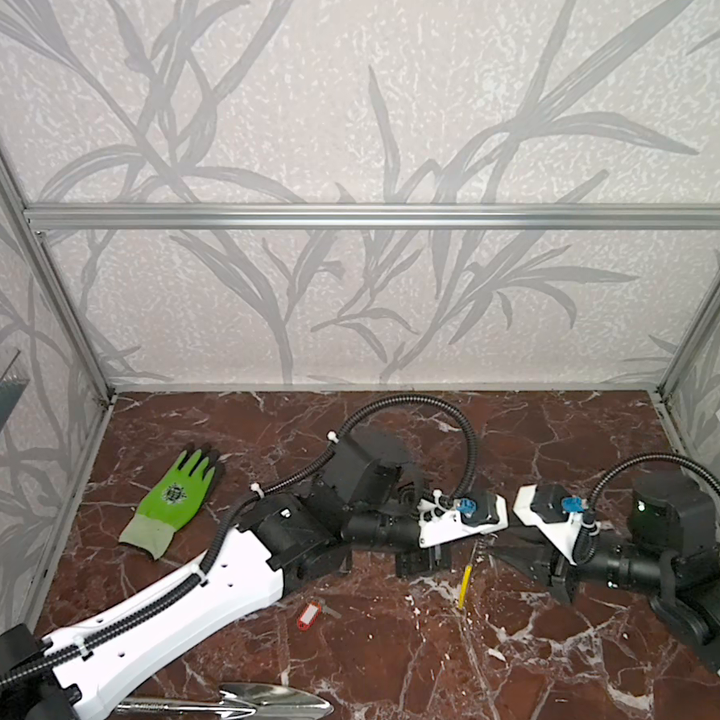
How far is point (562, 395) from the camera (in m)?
1.236
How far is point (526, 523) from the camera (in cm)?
60.5
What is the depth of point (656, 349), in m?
1.218
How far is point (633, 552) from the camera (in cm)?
59.7
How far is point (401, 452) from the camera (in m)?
0.565
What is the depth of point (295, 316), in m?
1.145
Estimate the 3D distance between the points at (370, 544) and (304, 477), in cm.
9.6
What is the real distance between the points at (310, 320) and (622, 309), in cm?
60.2
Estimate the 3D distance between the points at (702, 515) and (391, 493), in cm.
30.8
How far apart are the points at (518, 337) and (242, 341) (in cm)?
55.5
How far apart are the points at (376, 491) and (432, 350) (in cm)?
70.7
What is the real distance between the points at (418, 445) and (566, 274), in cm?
41.4
